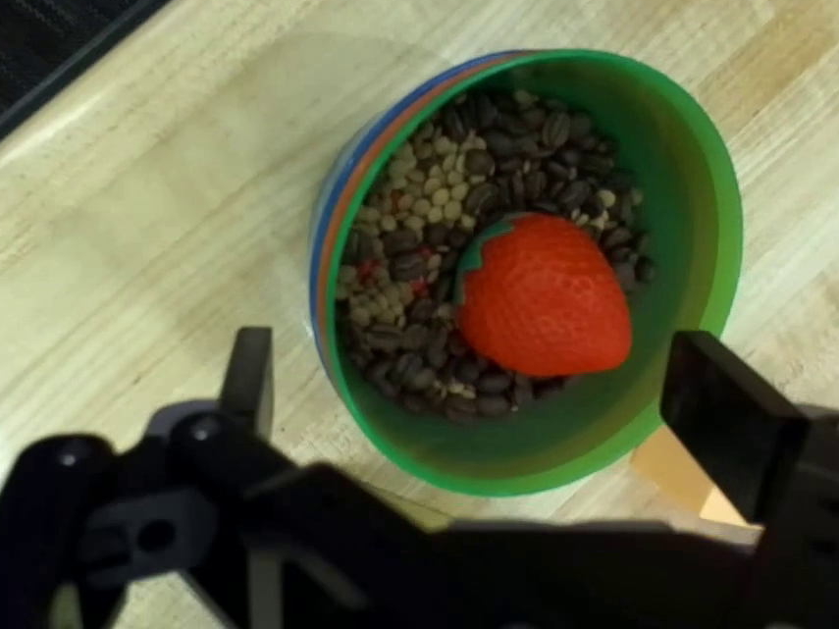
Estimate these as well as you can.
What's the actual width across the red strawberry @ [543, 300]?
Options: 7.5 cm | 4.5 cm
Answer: 4.5 cm
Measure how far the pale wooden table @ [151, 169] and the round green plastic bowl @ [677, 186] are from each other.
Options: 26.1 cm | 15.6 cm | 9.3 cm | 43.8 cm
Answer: 15.6 cm
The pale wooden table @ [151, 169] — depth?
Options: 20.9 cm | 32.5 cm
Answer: 20.9 cm
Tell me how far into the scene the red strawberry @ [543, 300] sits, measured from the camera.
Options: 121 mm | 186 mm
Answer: 186 mm
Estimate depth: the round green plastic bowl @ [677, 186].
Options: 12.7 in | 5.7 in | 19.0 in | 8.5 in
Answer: 8.5 in
